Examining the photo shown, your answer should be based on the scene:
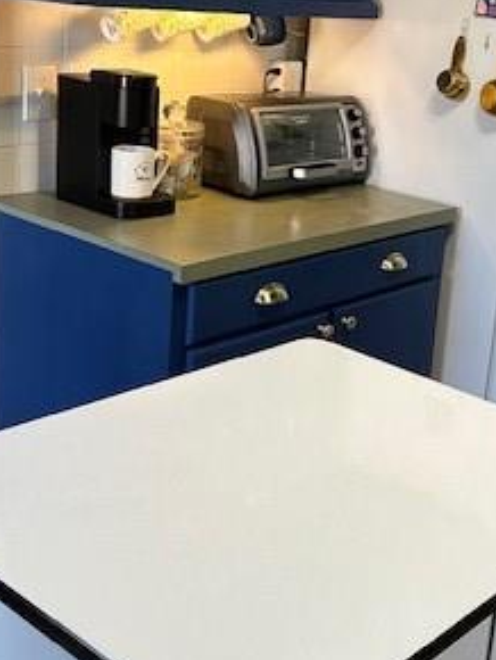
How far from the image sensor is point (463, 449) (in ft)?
4.47

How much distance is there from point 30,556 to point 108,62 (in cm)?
181

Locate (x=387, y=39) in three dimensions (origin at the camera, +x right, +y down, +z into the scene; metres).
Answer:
(0.38, -0.78, 2.76)

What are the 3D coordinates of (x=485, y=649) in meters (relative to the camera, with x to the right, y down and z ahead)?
(0.25, 0.33, 1.12)

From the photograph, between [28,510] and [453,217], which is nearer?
[28,510]

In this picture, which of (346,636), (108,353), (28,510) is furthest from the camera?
(108,353)

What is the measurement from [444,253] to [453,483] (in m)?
1.56

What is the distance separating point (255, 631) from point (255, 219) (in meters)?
1.59

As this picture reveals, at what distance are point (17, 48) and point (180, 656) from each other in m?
1.84

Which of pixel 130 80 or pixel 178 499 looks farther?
pixel 130 80

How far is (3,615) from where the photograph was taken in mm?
1108

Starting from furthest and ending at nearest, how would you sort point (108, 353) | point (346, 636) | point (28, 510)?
point (108, 353)
point (28, 510)
point (346, 636)

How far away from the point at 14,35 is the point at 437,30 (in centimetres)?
105

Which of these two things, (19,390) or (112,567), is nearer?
(112,567)

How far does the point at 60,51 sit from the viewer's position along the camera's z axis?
2545 mm

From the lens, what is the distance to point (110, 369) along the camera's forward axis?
7.62 feet

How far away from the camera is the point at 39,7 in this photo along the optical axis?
246 cm

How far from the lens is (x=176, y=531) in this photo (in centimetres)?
114

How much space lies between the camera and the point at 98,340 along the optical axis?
7.66 feet

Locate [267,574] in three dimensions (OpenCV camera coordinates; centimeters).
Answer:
(2, 24, 107)

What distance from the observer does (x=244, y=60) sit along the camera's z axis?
116 inches

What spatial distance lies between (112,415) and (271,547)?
0.36 meters

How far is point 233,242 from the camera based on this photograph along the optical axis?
7.43 ft
